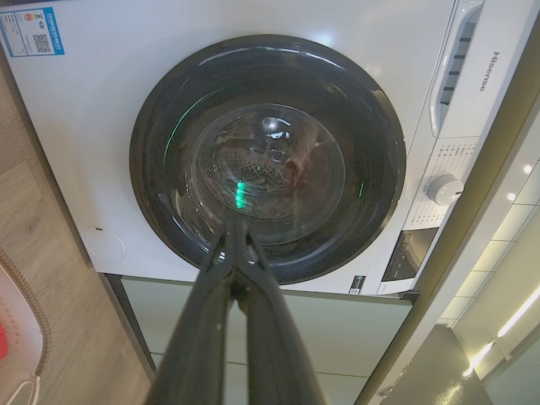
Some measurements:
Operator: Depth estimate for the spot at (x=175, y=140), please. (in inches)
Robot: 18.0 in
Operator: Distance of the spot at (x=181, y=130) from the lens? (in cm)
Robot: 44.9 cm
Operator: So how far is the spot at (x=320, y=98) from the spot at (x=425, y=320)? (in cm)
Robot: 61.7 cm
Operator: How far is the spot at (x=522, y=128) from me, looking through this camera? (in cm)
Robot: 43.1 cm
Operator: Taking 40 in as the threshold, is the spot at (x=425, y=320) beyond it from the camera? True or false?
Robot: False
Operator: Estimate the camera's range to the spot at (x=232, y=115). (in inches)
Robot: 17.9 in
